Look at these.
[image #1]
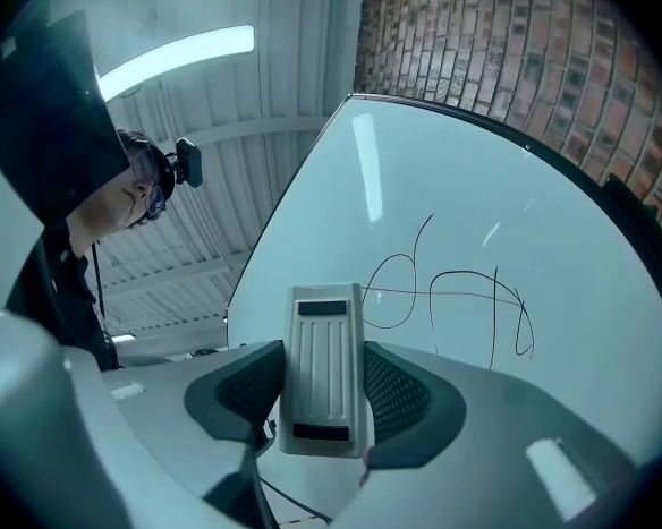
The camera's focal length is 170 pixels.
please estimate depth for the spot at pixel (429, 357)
~0.067m.

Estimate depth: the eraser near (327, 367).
~0.089m.

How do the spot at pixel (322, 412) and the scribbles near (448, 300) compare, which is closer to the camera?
The spot at pixel (322, 412).

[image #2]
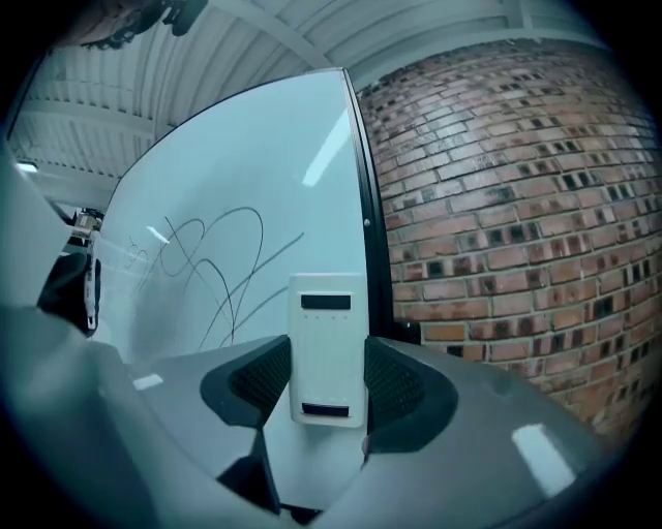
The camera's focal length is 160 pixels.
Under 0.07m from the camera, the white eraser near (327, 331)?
No.

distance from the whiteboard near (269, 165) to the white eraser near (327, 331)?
~0.198m.

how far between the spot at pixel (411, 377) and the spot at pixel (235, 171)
~0.271m.

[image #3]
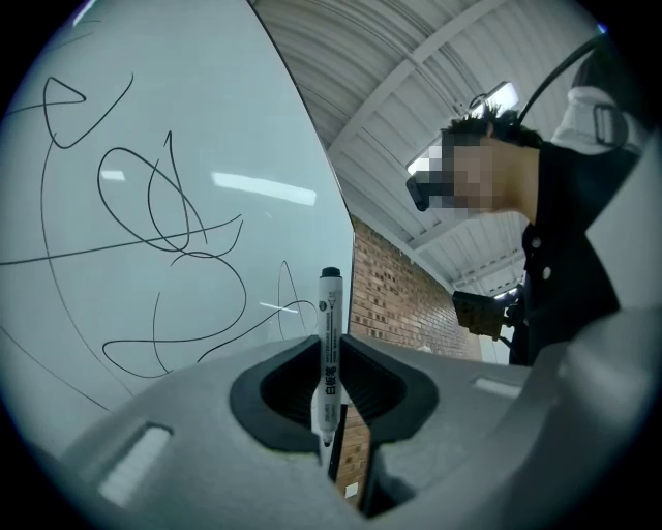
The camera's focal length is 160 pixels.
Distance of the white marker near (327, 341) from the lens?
~0.096m.

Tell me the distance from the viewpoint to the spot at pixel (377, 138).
~1.239m.

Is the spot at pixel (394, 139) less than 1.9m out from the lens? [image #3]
Yes.

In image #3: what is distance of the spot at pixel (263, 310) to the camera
~0.149m.

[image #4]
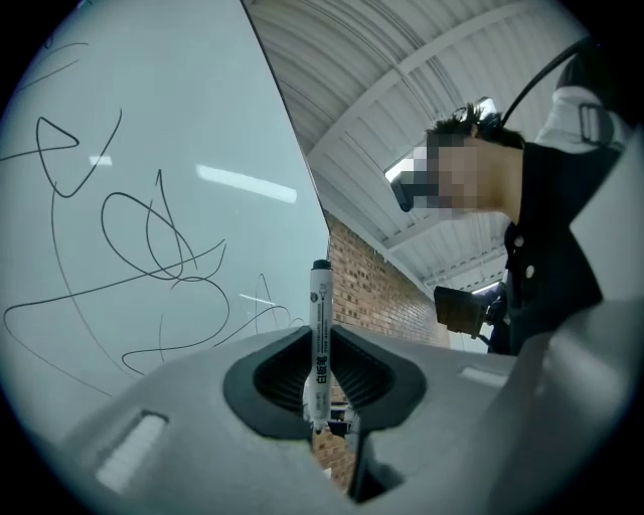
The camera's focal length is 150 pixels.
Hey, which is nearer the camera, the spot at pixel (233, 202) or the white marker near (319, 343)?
The white marker near (319, 343).

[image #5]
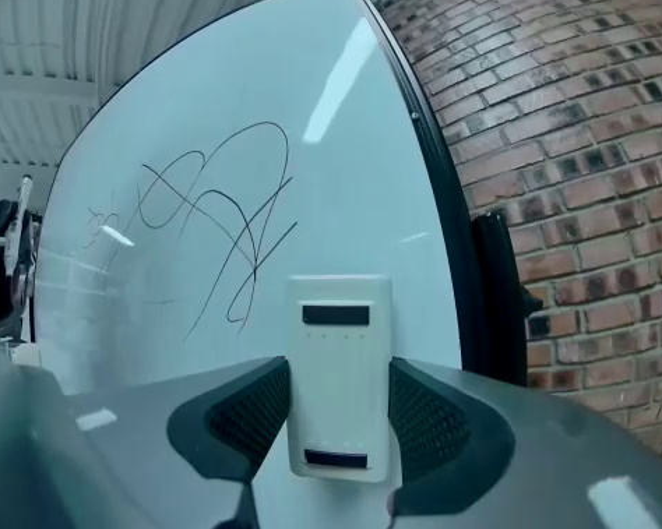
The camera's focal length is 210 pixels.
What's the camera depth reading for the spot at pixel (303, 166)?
~0.150m.

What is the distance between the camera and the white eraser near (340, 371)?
~0.092m.

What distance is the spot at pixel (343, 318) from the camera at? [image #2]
~0.094m.

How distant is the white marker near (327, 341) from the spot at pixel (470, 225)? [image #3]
~2.627m.

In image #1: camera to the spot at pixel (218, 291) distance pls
~2.560m.

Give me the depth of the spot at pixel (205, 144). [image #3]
~0.093m.

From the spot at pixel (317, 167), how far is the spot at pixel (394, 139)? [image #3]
~1.462m.

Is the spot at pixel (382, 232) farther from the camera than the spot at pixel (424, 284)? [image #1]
Yes.

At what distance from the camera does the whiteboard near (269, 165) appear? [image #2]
~0.171m.

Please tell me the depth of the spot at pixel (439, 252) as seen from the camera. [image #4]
~2.345m.

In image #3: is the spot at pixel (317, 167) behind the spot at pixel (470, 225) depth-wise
No.

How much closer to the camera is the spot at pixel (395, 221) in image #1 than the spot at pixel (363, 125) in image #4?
0.944m.

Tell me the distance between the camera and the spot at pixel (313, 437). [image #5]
~0.087m.

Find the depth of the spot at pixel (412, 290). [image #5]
~0.121m.

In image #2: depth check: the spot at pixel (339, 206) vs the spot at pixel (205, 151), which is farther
The spot at pixel (205, 151).

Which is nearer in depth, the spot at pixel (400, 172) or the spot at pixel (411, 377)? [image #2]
The spot at pixel (411, 377).

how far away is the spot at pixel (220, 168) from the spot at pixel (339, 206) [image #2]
~0.194m.

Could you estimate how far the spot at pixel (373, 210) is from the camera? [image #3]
~1.919m.

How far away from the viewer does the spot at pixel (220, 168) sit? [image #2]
~0.182m.

